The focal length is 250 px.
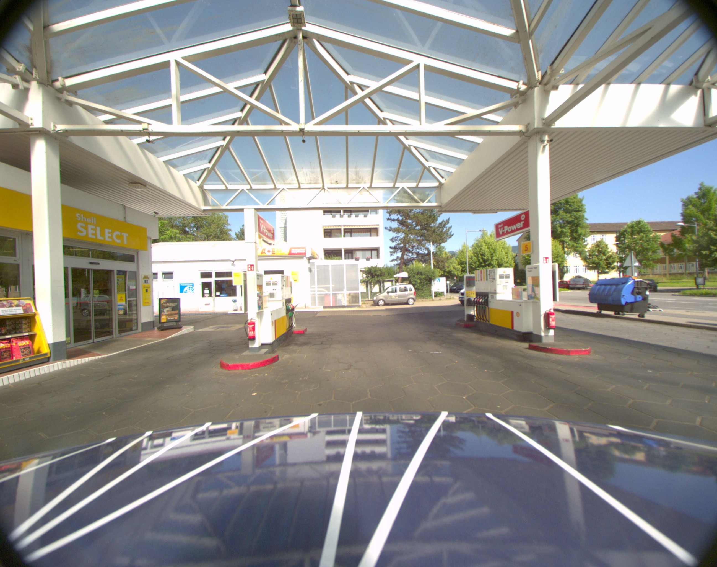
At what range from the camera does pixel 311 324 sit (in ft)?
39.0

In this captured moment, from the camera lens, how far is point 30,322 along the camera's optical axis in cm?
518

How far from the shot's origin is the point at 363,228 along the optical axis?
31.6 m

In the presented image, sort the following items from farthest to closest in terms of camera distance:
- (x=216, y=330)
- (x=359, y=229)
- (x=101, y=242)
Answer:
(x=359, y=229), (x=216, y=330), (x=101, y=242)

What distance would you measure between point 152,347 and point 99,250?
317cm

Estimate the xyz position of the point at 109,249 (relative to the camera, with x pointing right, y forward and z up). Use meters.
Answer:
(-7.35, 7.37, 1.07)

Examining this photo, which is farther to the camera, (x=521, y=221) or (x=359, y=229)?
(x=359, y=229)

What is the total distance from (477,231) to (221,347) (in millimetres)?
27226

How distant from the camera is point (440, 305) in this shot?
18751 millimetres

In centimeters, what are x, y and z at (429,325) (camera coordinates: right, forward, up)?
(280, 1011, -158)

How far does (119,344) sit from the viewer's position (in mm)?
7718

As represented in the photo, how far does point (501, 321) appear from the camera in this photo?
7122 millimetres

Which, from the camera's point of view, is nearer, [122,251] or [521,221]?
[521,221]

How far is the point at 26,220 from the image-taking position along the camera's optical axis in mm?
5479

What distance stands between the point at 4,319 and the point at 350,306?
48.7 feet

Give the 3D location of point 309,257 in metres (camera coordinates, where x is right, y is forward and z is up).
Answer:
(-3.50, 17.62, 2.04)

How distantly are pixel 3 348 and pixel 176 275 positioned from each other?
1371cm

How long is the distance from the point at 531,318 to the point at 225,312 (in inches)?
692

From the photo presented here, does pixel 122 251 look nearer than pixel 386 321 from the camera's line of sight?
Yes

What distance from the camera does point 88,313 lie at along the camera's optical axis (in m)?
7.14

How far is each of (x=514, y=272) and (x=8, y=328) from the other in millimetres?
11775

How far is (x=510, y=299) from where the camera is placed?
7284 mm

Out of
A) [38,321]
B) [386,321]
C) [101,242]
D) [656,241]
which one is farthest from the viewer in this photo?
[656,241]
